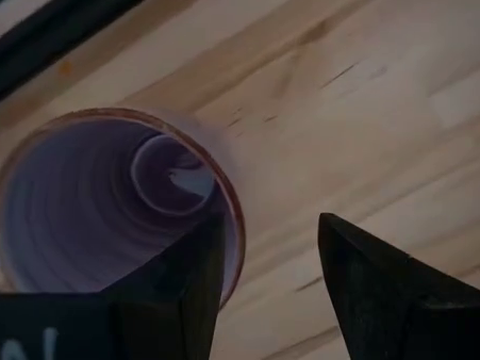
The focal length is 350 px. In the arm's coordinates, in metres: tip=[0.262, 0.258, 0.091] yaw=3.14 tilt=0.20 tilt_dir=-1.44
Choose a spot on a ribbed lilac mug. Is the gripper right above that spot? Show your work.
Ribbed lilac mug: at (110, 184)
Going straight down, the gripper lands at: (268, 178)
Error right in the image ~ -0.091 m
Error up in the image ~ -0.001 m
Image right, in the arm's axes = (cos(yaw), sin(yaw)) = (cos(3.14), sin(3.14)) = (-1.000, 0.002)
Image up, in the arm's axes = (-sin(yaw), cos(yaw)) = (-0.002, -1.000)
Move = error right * image right + error up * image up = -0.091 * (-1.000, 0.002) + (-0.001) * (-0.002, -1.000) = (0.091, 0.001) m
Target = tip + move = (0.262, 0.258) + (0.091, 0.001) = (0.353, 0.259) m
Distance to move = sqrt(0.091**2 + 0.001**2) = 0.091 m
Lined up (within 0.02 m)? 0.091 >= 0.02, so no
